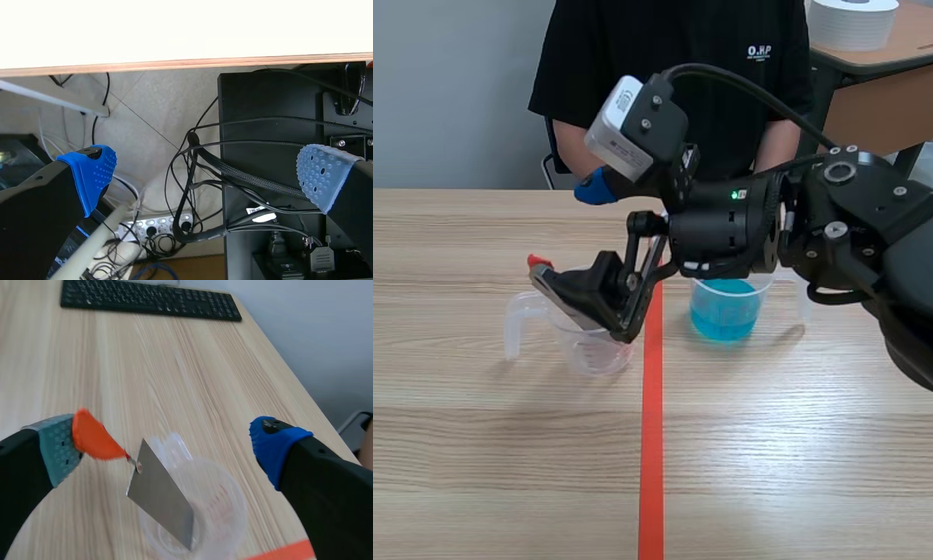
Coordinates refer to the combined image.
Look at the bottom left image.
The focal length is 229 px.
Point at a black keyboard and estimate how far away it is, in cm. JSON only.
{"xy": [148, 297], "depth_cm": 52.4}
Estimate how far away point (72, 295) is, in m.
0.467
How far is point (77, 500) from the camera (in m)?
0.254
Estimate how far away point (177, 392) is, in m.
0.386
